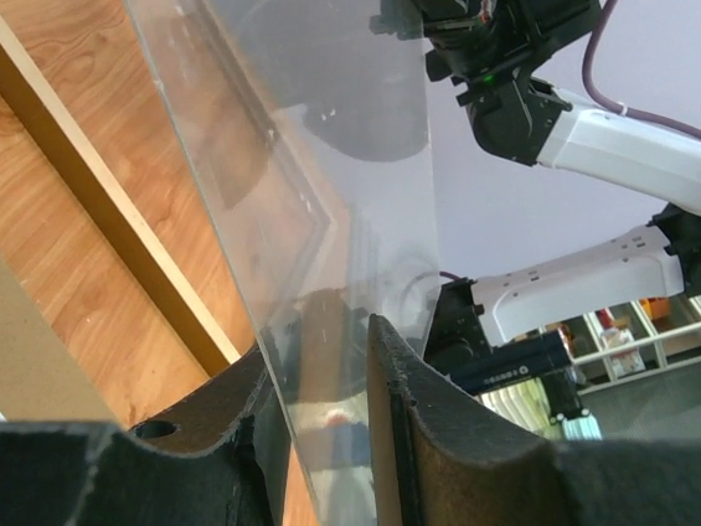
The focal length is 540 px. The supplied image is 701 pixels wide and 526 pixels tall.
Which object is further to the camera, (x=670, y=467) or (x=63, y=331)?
(x=63, y=331)

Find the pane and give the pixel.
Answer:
[323,143]

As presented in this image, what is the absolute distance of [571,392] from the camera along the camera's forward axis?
385.7cm

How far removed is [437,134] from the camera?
2.624 feet

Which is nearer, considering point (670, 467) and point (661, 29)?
point (670, 467)

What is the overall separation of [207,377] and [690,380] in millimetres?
4442

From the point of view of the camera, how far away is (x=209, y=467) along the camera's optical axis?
0.137 feet

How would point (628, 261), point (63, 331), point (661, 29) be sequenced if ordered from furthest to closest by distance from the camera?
point (661, 29)
point (628, 261)
point (63, 331)

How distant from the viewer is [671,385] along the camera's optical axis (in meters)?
3.943

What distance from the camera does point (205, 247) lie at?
42.6cm

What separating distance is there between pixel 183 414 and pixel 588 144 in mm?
446

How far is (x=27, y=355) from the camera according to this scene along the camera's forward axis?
8.66 inches

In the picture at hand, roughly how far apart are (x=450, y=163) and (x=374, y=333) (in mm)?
739

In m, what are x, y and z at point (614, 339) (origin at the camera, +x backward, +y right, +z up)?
(-3.993, 1.948, -0.563)

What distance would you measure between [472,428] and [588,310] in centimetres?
52.9

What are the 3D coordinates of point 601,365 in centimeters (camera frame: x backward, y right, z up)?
(-408.9, 189.1, -77.3)

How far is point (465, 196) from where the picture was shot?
0.863 m

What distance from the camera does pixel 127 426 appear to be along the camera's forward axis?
0.290 meters
